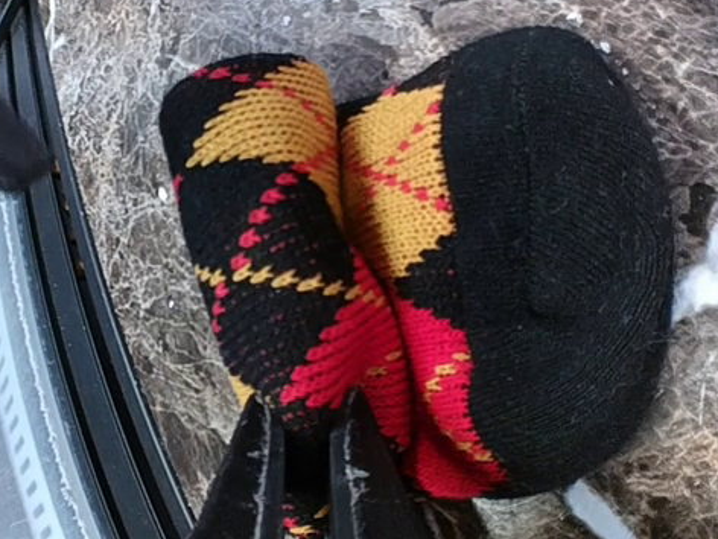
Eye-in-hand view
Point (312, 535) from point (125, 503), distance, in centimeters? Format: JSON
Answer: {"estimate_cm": 10.8}
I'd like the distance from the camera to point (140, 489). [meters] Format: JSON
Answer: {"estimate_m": 0.146}
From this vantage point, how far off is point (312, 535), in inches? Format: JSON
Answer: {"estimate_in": 3.0}
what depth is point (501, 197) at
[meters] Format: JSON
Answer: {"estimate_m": 0.074}
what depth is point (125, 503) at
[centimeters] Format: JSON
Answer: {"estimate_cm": 15.0}
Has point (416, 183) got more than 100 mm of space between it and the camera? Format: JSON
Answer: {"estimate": false}
